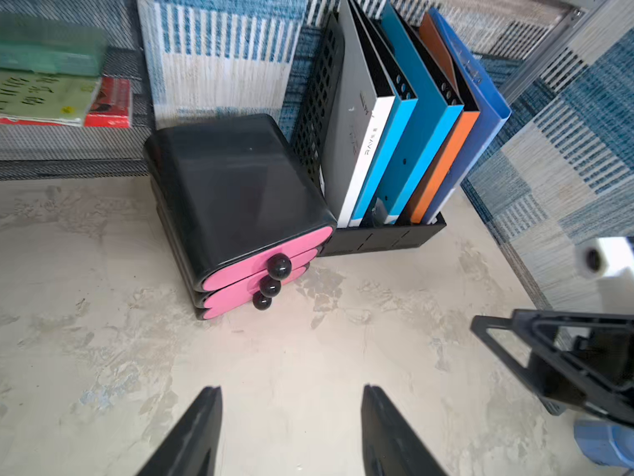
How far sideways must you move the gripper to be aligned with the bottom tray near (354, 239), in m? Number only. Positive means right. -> 0.104
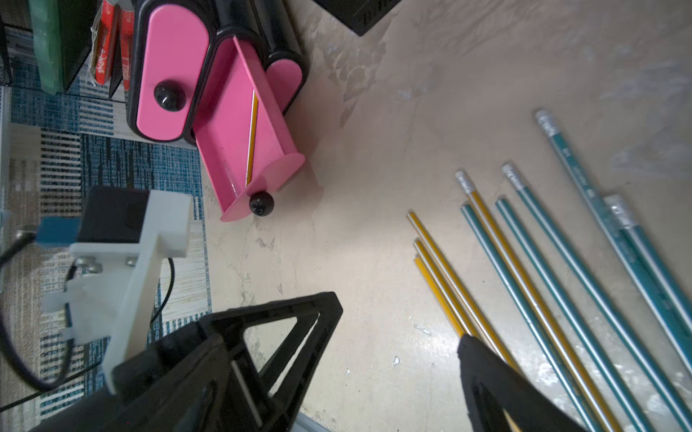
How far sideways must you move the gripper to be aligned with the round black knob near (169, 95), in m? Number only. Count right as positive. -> -0.198
